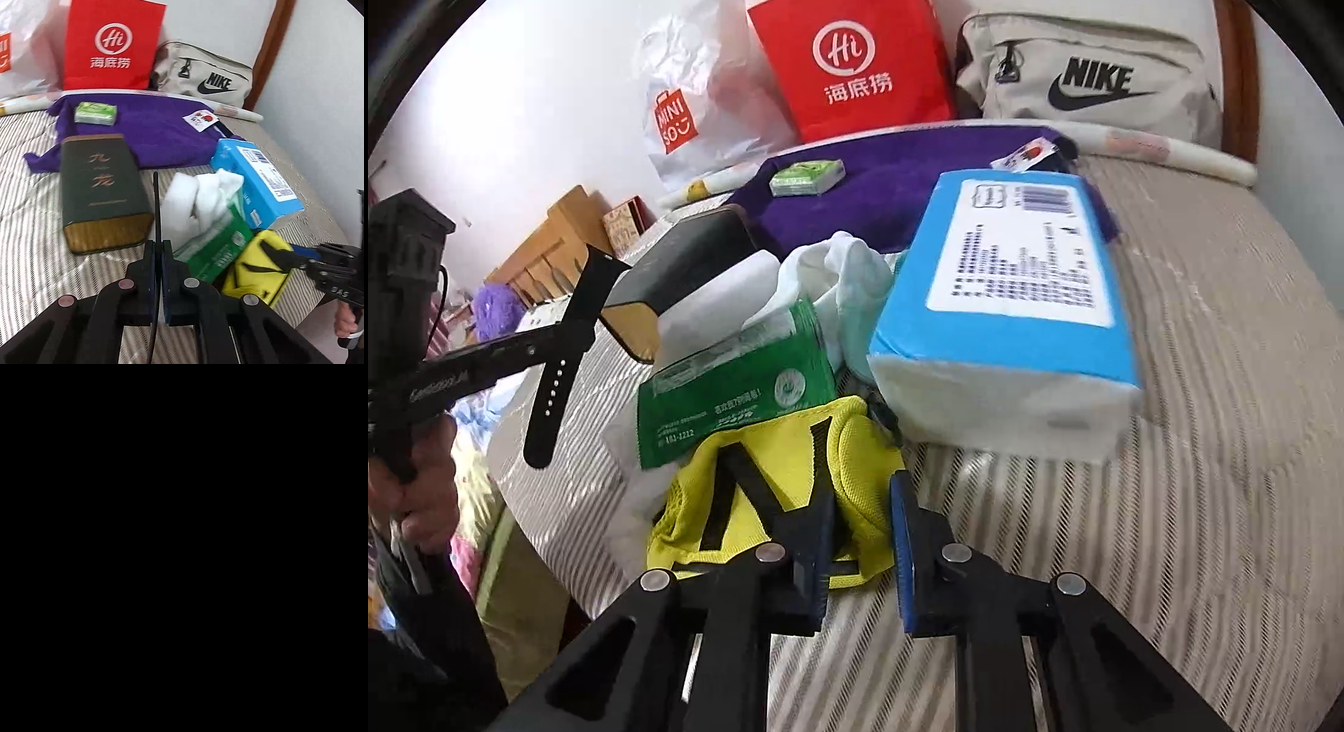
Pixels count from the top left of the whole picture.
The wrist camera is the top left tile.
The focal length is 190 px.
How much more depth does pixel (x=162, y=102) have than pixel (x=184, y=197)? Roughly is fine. About 0.23 m.
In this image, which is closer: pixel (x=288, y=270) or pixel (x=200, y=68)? Pixel (x=288, y=270).
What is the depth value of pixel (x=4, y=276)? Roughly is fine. About 0.11 m.
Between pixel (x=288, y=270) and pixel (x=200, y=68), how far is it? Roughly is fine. About 0.52 m.
